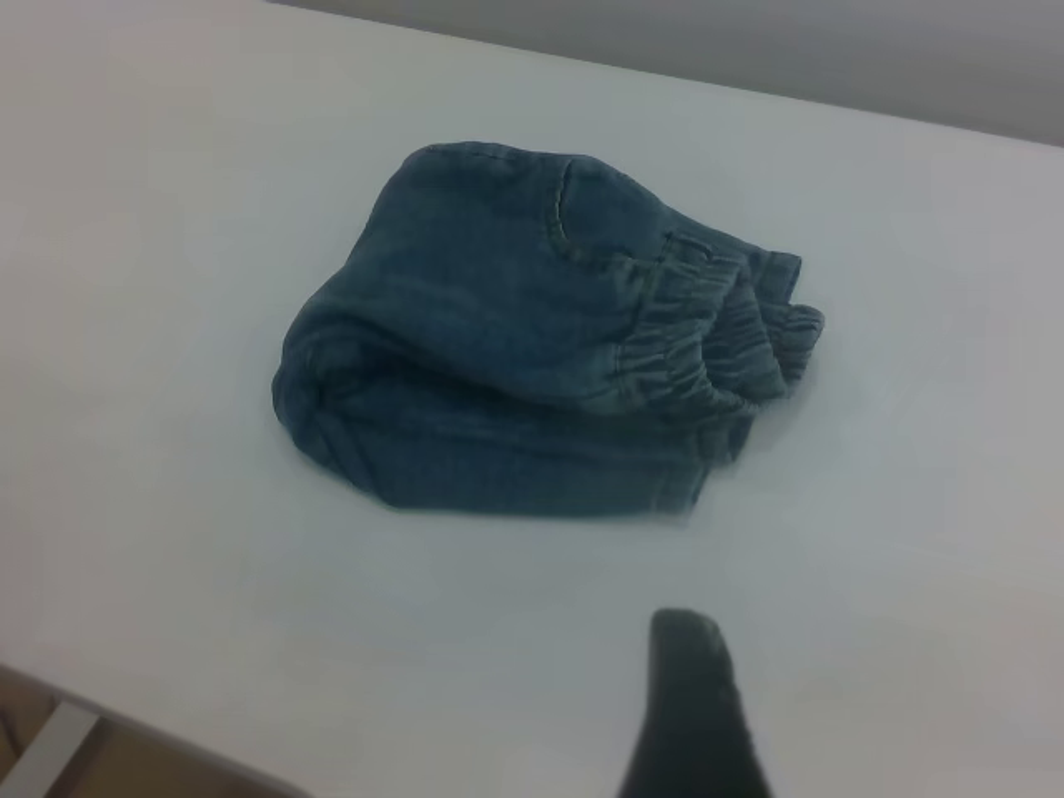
Input: The denim at pixel (534, 341) width? A rough figure will do. Say it as you would aloud.
Output: twenty-four centimetres
Input: Estimate the distance from the camera to the denim at pixel (534, 341). A rough figure will do. Say it as you would aloud.
Output: fifty-one centimetres
